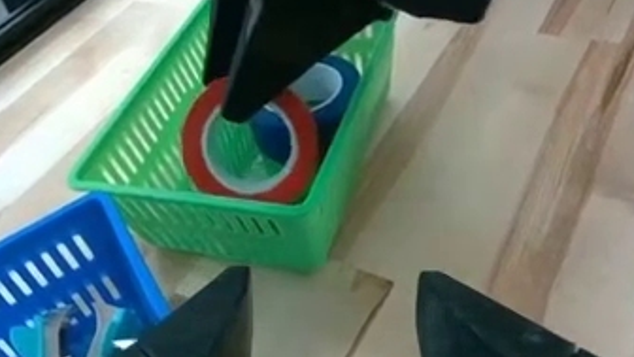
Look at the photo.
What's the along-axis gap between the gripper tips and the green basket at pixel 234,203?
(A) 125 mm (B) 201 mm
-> A
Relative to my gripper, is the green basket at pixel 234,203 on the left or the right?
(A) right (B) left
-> B
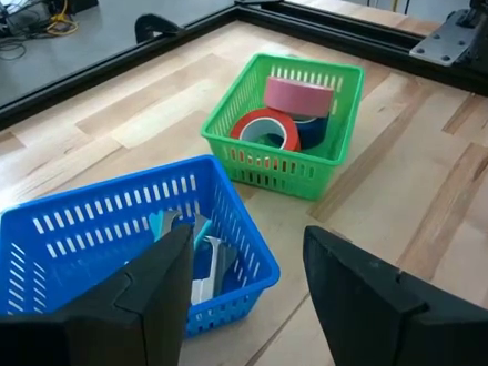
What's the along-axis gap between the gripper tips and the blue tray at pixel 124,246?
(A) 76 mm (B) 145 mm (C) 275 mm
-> B
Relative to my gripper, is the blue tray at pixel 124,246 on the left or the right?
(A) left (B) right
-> A
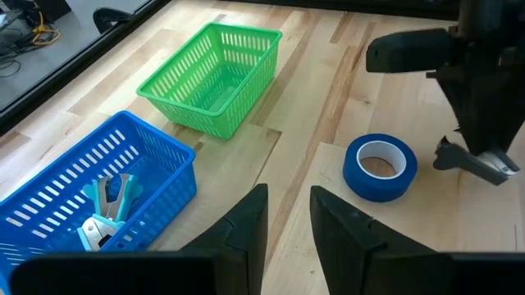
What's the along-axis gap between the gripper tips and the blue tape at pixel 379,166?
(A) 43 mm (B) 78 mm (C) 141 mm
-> C
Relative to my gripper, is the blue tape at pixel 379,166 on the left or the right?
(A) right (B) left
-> A
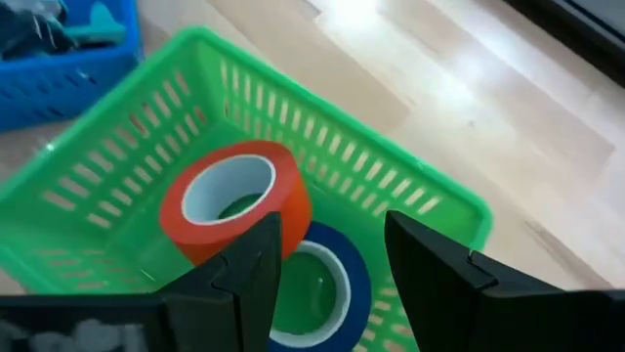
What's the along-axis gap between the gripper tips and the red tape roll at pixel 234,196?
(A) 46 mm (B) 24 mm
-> A
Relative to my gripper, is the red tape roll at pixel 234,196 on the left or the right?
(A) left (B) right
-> A
